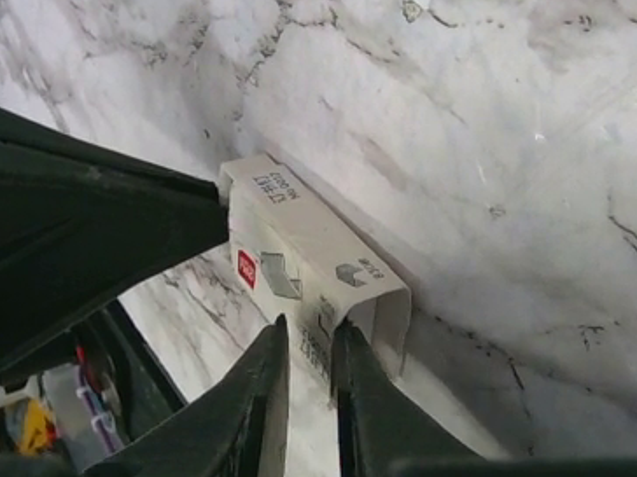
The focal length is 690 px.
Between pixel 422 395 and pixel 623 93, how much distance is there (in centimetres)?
8.5

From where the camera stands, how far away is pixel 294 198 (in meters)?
0.164

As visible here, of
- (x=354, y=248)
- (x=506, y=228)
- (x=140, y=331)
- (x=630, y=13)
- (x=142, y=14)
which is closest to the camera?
(x=630, y=13)

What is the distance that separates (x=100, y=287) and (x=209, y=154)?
2.45 inches

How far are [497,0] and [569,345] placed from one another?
2.21 inches

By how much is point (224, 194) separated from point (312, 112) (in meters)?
0.036

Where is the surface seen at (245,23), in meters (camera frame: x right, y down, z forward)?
(-0.018, -0.054, 0.173)

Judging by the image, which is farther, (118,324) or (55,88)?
(118,324)

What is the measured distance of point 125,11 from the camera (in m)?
0.246

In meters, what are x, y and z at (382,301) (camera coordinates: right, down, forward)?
(0.013, 0.013, 0.142)

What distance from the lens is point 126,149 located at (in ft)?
0.952

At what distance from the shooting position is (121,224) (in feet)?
0.549

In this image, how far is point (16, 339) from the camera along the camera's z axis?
0.558ft

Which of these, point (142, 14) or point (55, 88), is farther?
point (55, 88)

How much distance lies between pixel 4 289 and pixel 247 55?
0.083 m

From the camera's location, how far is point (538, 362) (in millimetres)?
119

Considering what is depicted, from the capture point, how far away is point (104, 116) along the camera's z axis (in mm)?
307

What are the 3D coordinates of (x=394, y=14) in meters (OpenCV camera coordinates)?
(0.014, -0.041, 0.125)

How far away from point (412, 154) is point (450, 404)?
0.054m

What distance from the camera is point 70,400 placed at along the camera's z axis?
0.641m

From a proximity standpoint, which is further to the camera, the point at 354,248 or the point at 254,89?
the point at 254,89

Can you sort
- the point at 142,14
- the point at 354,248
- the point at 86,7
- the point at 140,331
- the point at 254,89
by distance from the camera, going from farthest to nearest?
the point at 140,331 → the point at 86,7 → the point at 142,14 → the point at 254,89 → the point at 354,248

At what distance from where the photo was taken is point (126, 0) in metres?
0.241
